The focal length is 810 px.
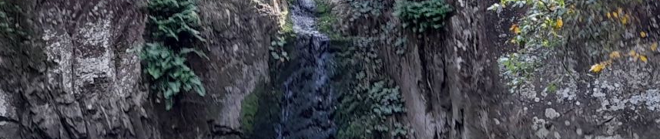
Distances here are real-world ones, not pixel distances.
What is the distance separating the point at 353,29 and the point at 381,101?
1.78 m

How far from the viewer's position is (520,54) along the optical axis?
8137 millimetres

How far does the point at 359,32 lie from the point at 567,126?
14.3ft

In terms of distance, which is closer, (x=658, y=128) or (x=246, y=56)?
(x=658, y=128)

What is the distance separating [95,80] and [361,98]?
16.5 ft

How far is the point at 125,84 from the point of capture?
15.0 m

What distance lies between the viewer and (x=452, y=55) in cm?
1321

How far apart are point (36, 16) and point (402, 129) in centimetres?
724

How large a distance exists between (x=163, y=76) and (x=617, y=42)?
7.65 meters

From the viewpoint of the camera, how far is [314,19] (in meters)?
16.3

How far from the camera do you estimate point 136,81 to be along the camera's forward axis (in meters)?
15.0

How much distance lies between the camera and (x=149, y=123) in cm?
1511

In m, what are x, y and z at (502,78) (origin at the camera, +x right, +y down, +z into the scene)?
(2.56, 0.13, 12.71)

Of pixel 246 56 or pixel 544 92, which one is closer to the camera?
pixel 544 92

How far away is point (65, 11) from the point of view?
49.7 feet

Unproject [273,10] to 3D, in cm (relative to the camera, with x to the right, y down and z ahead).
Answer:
(-114, -116, 1588)

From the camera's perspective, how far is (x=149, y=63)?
14.7 metres

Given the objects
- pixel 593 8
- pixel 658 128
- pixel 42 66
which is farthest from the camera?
pixel 42 66

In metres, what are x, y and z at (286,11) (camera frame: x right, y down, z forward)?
(-0.89, -1.15, 16.25)

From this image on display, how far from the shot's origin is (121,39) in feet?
49.7

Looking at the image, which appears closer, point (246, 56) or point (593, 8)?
point (593, 8)

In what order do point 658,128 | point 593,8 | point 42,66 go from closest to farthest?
1. point 593,8
2. point 658,128
3. point 42,66

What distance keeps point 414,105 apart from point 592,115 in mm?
2800
